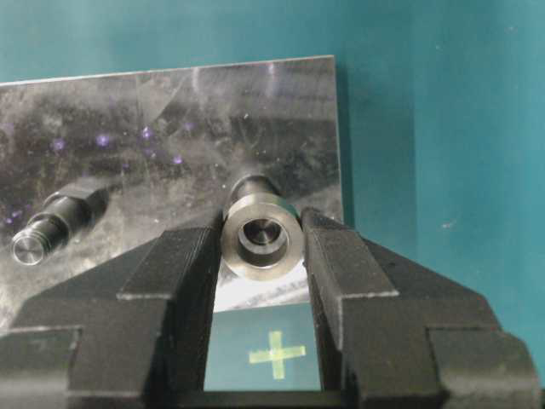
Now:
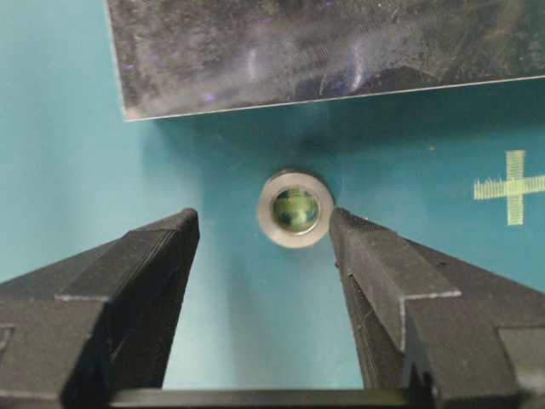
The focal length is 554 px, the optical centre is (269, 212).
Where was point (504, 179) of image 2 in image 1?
[269, 349]
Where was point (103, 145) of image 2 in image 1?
out of view
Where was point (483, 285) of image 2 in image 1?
on the gripper
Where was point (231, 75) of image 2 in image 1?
hidden
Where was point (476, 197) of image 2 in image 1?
[251, 361]
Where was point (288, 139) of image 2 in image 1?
hidden
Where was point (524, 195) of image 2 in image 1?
[283, 359]
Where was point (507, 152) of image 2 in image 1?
[270, 333]
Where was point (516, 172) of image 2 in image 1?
[276, 345]
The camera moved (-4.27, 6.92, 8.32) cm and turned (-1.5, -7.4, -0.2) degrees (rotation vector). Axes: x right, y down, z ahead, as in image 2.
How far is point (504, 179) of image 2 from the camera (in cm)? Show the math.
In image 1: (269, 349)
Lens distortion: small
With the camera's turn undone = (269, 349) rotated by (1.5, 7.4, 0.2) degrees = (340, 335)
Shift in x = 340 − 504 = -164 px
Pixels from centre = 340 − 269 = 71 px
Depth = (focal length × move right − pixels from centre × move ahead) / shift = (554 × (-4.27) − 71 × 8.32) / (-164) = (-2365.58 − 590.72) / (-164) = -2956.3 / (-164) = 18.0 cm
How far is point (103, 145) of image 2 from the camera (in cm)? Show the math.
In image 1: out of view, so can't triangulate
Depth by eye ≈ 18.3 cm
